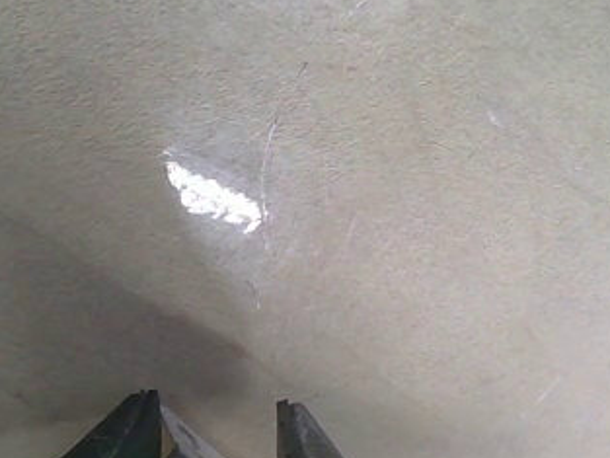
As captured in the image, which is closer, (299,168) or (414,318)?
(299,168)

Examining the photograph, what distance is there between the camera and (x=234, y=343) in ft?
0.506

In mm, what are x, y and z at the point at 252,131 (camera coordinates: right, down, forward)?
(-9, -17, 133)

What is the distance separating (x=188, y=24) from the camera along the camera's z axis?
0.120 meters

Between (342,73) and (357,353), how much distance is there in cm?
6.5

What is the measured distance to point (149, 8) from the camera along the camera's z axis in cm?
11.6

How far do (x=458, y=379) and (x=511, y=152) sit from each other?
0.060 meters

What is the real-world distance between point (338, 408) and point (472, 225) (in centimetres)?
5.2

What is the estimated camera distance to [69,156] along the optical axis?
12.2 centimetres

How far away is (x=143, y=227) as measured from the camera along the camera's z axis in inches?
5.25

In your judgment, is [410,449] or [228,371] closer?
[228,371]

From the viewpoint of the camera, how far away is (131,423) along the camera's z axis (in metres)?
0.118

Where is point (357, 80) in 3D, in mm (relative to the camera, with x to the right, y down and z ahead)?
(9, -26, 137)

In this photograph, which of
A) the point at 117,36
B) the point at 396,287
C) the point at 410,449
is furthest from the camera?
the point at 410,449

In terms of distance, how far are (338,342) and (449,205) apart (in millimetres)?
37

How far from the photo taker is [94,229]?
129 millimetres

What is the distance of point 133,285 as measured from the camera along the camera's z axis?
0.453ft

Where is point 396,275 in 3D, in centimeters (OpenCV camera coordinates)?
(1.9, 1.0, 16.3)

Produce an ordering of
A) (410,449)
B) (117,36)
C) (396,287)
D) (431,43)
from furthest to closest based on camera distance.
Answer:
(410,449) → (396,287) → (431,43) → (117,36)

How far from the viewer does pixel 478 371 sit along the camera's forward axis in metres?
0.189

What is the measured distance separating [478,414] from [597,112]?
0.269 feet

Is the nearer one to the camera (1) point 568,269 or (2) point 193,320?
(2) point 193,320
